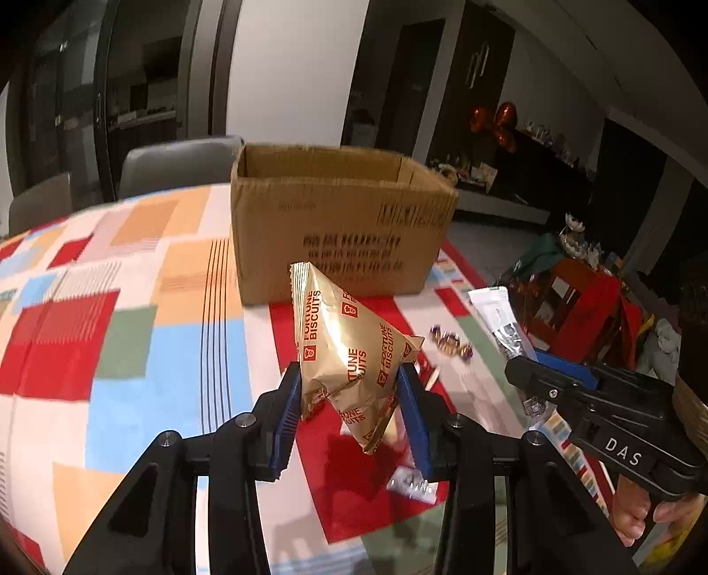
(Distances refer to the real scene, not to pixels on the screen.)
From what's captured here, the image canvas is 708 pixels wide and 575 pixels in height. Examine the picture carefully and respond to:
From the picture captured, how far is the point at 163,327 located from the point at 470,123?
2772 millimetres

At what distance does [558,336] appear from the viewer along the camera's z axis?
0.507 metres

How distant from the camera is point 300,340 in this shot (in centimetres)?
10.5

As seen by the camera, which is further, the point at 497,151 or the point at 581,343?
the point at 497,151

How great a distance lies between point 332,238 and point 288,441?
208mm

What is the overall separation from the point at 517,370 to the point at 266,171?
0.350 meters

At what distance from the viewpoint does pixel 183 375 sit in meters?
0.219

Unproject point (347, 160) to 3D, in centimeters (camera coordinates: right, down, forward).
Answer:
(-0.5, -19.2, 33.8)

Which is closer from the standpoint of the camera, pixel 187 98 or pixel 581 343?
pixel 581 343

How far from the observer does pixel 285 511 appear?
0.155 meters

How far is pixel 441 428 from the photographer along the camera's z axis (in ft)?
0.243

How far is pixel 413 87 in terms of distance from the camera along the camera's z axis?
7.179 feet

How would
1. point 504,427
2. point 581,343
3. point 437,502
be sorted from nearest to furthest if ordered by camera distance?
point 437,502
point 504,427
point 581,343

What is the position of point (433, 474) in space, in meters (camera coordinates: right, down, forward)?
(0.023, 0.048, 0.062)

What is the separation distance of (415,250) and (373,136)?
3.459 meters

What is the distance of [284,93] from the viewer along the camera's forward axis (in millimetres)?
979

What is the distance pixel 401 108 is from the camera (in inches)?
97.45

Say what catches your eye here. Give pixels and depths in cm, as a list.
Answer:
- colourful patchwork cloth (132,309): 25.7 cm
- open cardboard box (336,220): 24.5 cm
